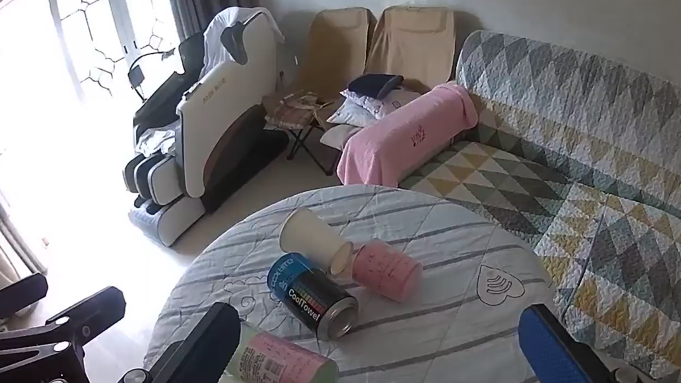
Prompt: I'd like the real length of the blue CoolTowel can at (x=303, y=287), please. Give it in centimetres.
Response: 12.3

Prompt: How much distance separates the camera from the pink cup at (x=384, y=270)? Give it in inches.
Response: 15.3

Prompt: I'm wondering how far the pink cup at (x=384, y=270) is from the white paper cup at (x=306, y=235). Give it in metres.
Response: 0.125

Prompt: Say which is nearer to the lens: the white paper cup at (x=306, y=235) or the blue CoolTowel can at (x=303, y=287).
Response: blue CoolTowel can

